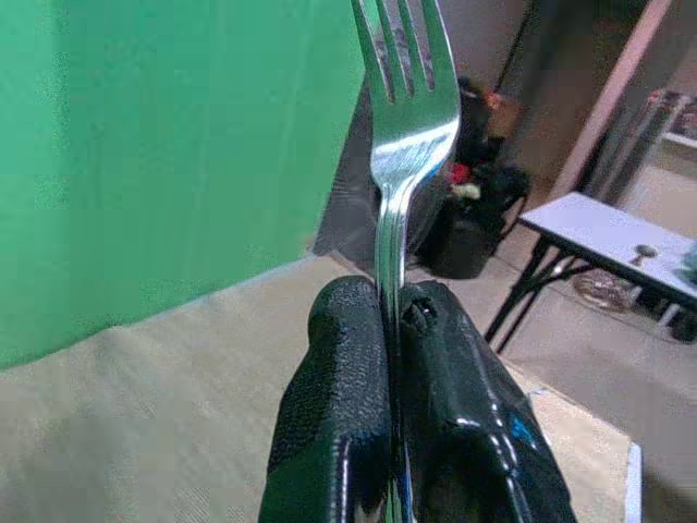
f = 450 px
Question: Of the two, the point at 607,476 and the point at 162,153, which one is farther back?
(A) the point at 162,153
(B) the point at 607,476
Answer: B

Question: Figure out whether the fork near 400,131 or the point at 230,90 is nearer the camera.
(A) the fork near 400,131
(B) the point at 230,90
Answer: A

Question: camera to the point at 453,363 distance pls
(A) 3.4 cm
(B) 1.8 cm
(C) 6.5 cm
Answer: C

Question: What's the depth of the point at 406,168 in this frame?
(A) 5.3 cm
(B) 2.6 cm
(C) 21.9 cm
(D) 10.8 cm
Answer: D

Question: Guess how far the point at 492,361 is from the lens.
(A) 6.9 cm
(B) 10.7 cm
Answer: A

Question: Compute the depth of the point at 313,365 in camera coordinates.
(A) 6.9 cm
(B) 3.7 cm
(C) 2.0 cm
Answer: A

